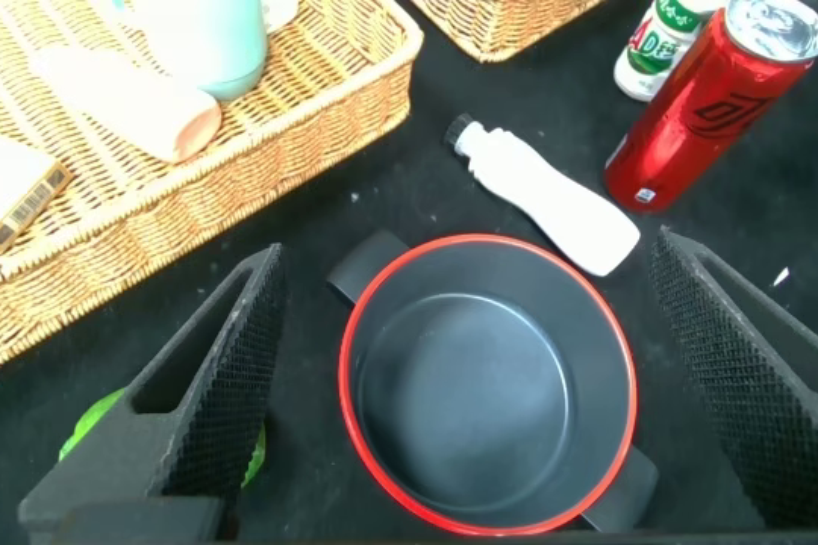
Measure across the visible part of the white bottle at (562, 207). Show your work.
True size ≈ 15.0 cm
Edge pixels: (457, 118), (623, 258)
Apparent size = sqrt((623 - 457)^2 + (258 - 118)^2) = 217 px
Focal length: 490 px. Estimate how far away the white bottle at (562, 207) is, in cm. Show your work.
Distance = focal length * true size / apparent size = 490 * 15.0 / 217 = 33.9 cm
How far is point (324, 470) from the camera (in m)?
0.267
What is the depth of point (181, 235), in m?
0.294
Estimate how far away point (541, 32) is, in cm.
43.1
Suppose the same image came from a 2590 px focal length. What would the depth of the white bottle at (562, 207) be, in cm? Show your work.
Distance = focal length * true size / apparent size = 2590 * 15.0 / 217 = 179.0 cm
